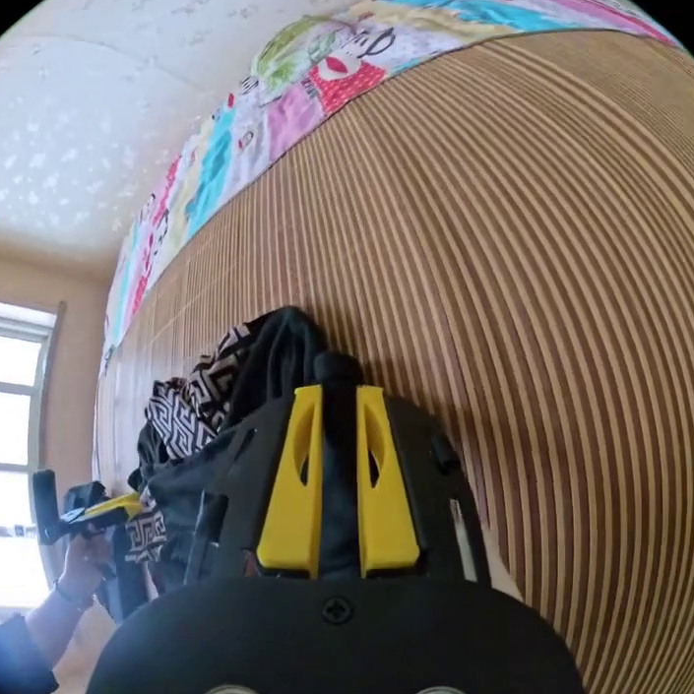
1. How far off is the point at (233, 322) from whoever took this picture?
around 25.3 cm
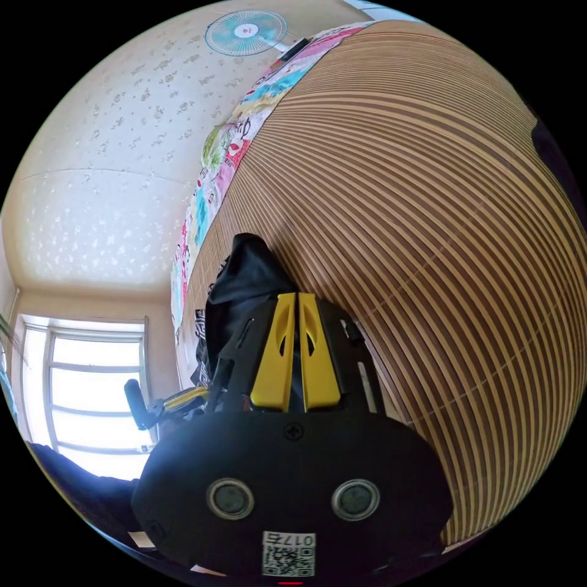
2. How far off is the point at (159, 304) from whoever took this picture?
around 131.5 cm
